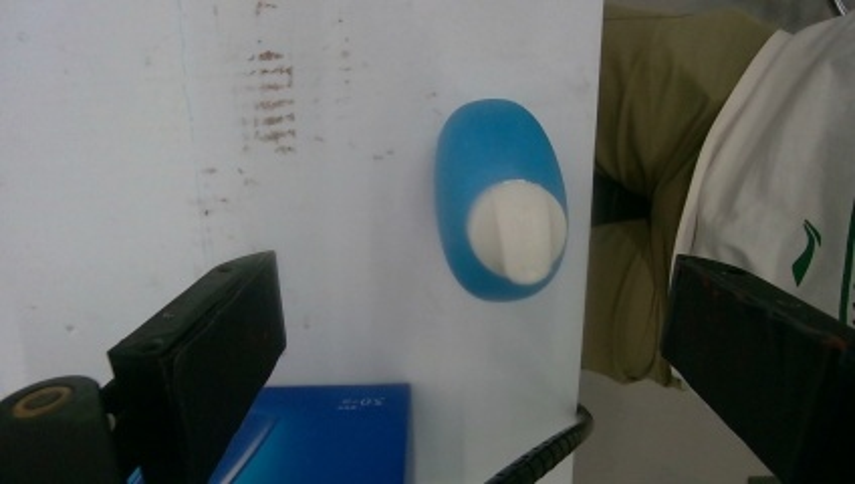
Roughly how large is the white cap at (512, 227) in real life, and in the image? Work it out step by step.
Physical size ≈ 3.2 cm
Endpoints: (474, 208), (561, 251)
Apparent size = sqrt((561 - 474)^2 + (251 - 208)^2) = 97 px
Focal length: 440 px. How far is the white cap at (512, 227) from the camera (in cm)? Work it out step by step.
Depth = focal length * physical size / apparent size = 440 * 3.2 / 97 = 14.5 cm
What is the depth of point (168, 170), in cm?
32.7
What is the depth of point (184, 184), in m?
0.329
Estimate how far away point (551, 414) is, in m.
0.369
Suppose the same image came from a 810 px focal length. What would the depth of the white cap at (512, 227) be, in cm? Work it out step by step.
Depth = focal length * physical size / apparent size = 810 * 3.2 / 97 = 26.7 cm
